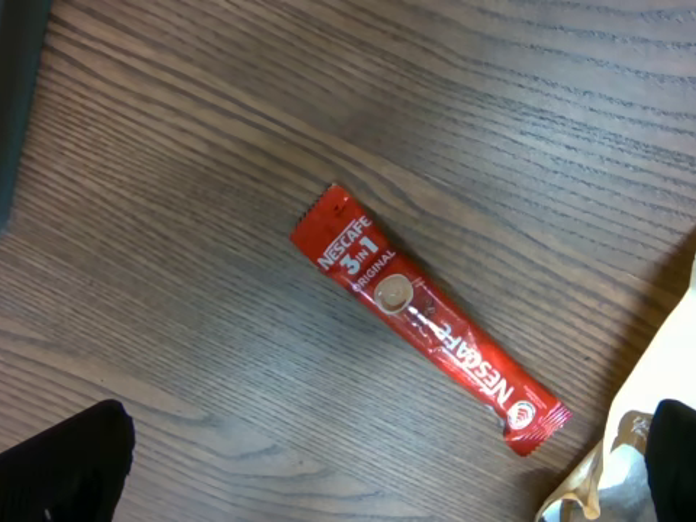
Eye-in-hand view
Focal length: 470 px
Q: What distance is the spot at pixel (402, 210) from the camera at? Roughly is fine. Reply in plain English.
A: Seen from the camera, the spot at pixel (402, 210) lies at a depth of 21 centimeters.
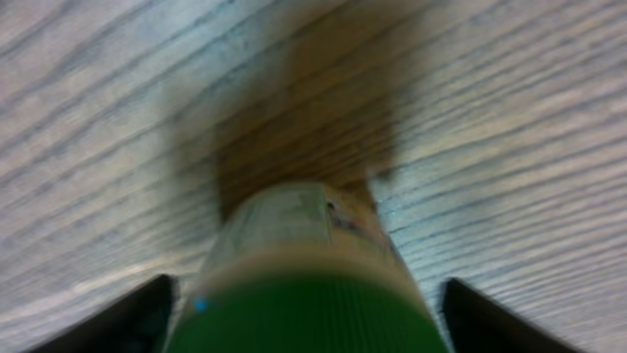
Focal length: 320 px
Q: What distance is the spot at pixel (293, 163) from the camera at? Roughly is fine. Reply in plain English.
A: Seen from the camera, the spot at pixel (293, 163) lies at a depth of 11 centimeters.
